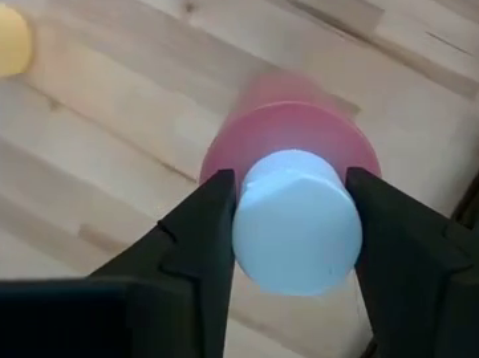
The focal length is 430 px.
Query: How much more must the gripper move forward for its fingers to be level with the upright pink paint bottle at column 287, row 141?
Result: 0.6cm
